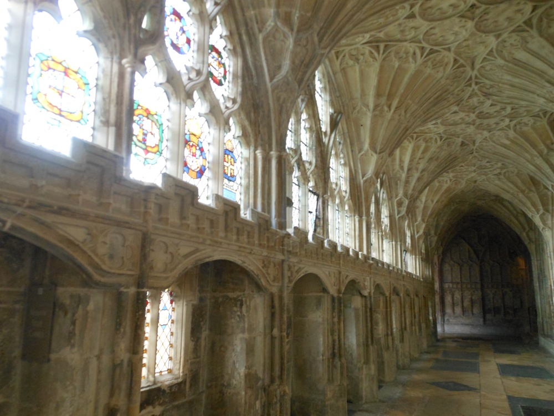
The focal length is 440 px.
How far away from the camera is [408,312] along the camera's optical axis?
1755cm

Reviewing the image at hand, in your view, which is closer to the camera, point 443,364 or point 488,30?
point 488,30

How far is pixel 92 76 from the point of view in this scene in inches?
169

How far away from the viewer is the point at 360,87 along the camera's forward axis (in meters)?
11.6

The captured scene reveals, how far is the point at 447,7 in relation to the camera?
30.5 ft

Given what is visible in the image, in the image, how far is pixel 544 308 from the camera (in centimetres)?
2605

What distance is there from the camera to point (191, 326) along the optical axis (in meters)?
6.04

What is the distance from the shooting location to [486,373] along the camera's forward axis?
14.5 metres

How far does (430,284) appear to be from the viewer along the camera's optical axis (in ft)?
83.5

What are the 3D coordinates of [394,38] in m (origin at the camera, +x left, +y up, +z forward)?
(-2.79, 4.02, 10.37)

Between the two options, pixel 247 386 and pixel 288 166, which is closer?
pixel 247 386

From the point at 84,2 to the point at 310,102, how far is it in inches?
233

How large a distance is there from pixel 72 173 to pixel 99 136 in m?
0.80

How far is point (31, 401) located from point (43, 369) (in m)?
0.28

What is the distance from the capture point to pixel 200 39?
19.5 ft

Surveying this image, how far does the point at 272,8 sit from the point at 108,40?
3338 mm

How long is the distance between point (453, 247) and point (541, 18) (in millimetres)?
26338

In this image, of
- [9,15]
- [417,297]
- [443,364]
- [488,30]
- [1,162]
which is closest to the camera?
[1,162]

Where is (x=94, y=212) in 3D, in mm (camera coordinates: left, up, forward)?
(1528, -39, 3650)

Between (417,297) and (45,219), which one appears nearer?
(45,219)

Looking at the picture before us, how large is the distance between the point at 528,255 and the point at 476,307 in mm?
5246

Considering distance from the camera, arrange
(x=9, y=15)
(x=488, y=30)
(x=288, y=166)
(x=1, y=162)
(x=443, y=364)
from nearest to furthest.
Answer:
1. (x=1, y=162)
2. (x=9, y=15)
3. (x=288, y=166)
4. (x=488, y=30)
5. (x=443, y=364)

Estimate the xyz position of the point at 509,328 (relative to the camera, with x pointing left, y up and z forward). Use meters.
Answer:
(-16.57, -8.57, 31.02)
